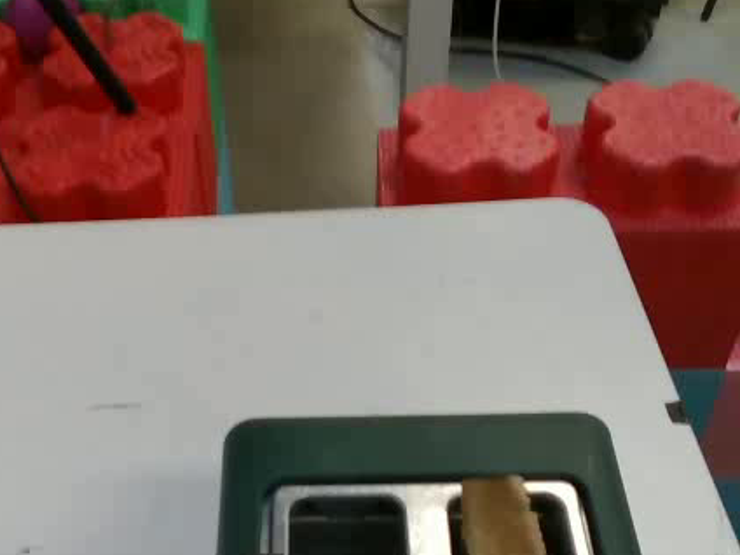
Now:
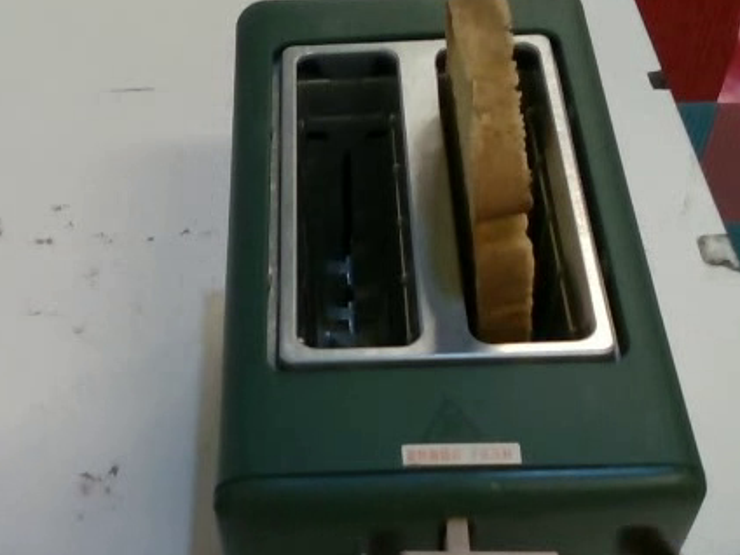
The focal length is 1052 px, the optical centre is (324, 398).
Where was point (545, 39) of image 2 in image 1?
[570, 487]
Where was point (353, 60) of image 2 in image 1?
[353, 500]
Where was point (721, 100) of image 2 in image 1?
[729, 368]
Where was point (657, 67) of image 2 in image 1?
[674, 396]
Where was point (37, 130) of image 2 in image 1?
[12, 452]
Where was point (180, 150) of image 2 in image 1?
[165, 480]
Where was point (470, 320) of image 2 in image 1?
out of view
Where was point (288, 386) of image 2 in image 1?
out of view
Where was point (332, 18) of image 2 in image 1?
[330, 448]
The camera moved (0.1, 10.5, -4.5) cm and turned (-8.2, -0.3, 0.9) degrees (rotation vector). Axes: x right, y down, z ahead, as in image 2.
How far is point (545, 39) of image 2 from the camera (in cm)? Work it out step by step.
Match in image 1: (570, 487)
Lens distortion: small
Without the rotation = (570, 487) rotated by (8.2, 0.3, -0.9) degrees = (576, 332)
Disparity in y = 332 - 39 = 293 px
Pixels from centre = 332 - 398 = -66 px
Depth = (focal length * move down - pixels from centre * move ahead) / disparity = (1052 * 10.5 - (-66) * (-4.5)) / 293 = (11046 - 297) / 293 = 10749 / 293 = 36.7 cm
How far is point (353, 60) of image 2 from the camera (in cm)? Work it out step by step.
Match in image 1: (353, 500)
Lens distortion: small
Without the rotation = (353, 500) rotated by (8.2, 0.3, -0.9) degrees = (359, 349)
Disparity in y = 349 - 60 = 289 px
Pixels from centre = 349 - 398 = -49 px
Depth = (focal length * move down - pixels from centre * move ahead) / disparity = (1052 * 10.5 - (-49) * (-4.5)) / 289 = (11046 - 220.5) / 289 = 10825.5 / 289 = 37.5 cm
